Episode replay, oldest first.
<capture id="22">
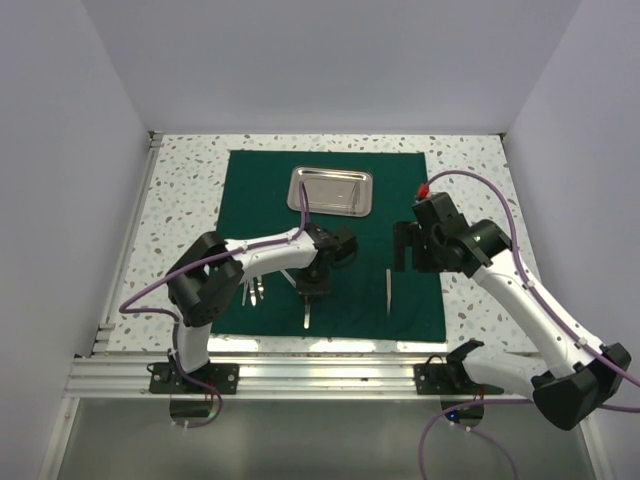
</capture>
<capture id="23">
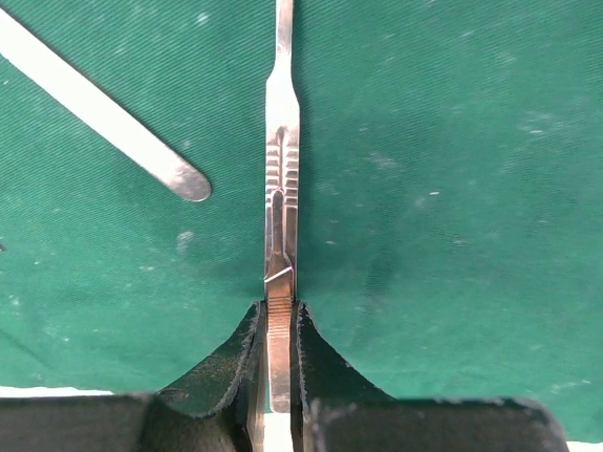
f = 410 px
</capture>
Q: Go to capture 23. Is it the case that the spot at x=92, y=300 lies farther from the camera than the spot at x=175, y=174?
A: Yes.
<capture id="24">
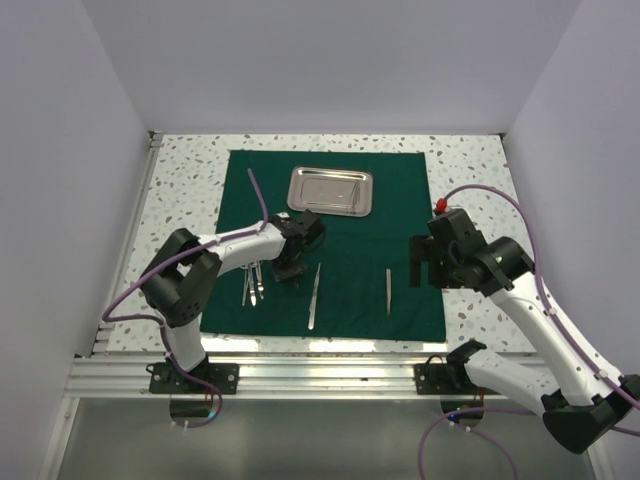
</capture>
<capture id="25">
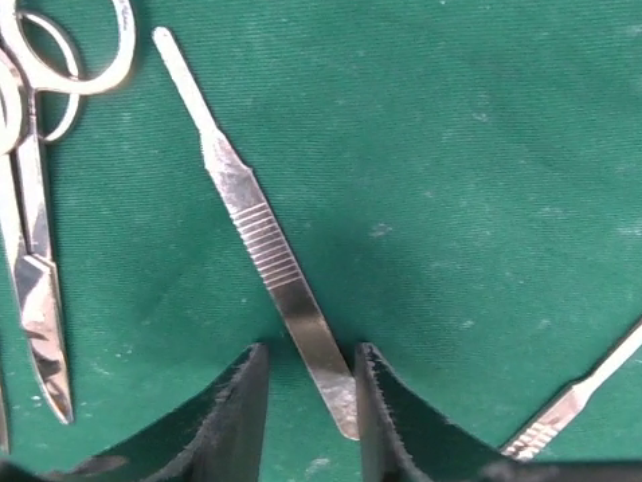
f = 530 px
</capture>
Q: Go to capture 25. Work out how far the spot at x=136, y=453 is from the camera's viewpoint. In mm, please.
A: ~78 millimetres.
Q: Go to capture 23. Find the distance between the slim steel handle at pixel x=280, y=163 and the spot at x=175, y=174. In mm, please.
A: ~34 millimetres.
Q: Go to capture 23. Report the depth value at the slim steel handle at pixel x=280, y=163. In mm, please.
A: ~115 millimetres.
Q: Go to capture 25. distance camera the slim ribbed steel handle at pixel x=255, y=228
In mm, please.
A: ~129 millimetres.
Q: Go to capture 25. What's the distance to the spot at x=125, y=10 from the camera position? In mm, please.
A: ~107 millimetres.
